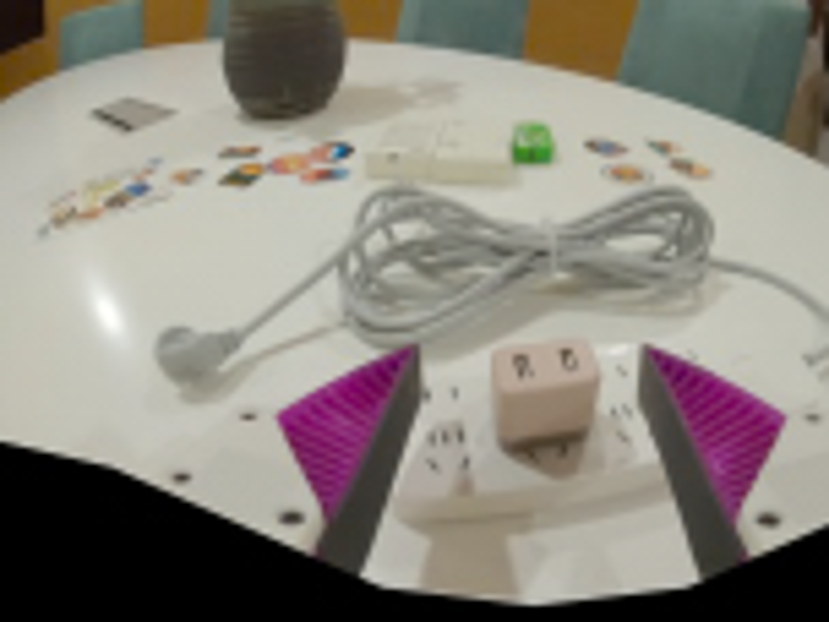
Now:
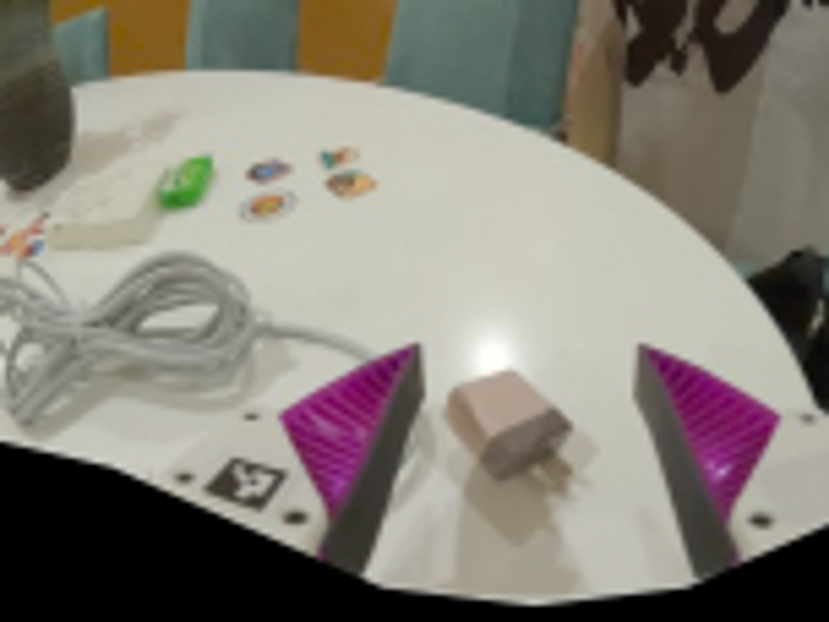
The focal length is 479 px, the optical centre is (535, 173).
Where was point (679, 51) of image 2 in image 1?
out of view
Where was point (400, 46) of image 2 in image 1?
[634, 63]
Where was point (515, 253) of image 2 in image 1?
out of view
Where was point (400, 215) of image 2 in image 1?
[747, 198]
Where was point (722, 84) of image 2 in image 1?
out of view
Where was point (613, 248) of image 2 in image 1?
out of view
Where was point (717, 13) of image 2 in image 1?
out of view
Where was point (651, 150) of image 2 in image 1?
out of view
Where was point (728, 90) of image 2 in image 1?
out of view
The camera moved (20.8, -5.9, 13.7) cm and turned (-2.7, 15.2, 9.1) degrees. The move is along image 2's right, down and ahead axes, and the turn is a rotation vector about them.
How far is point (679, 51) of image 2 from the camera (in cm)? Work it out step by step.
Same point in image 1: out of view, so can't triangulate
Estimated depth ≈ 111.0 cm
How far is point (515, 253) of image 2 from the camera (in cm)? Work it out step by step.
Same point in image 1: out of view, so can't triangulate
Estimated depth ≈ 34.9 cm
